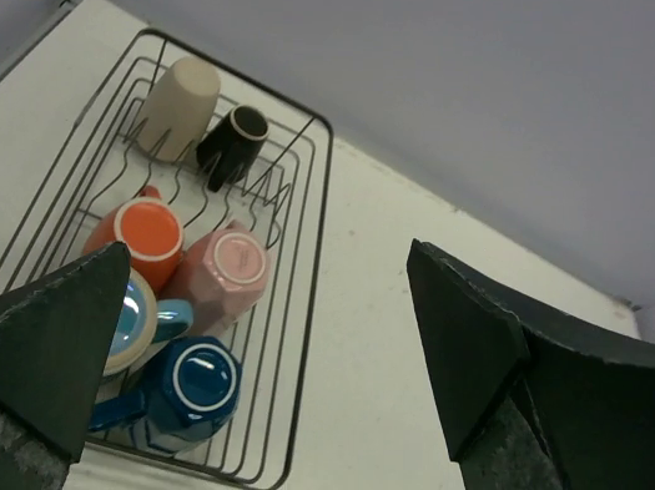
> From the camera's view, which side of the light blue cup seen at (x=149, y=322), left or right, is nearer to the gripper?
Right.
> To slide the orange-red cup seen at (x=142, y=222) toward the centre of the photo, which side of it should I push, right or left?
Left.
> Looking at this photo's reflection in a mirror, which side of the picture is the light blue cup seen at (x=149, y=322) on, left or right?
Right.
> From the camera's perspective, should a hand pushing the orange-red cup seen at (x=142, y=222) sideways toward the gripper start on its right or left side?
Left.
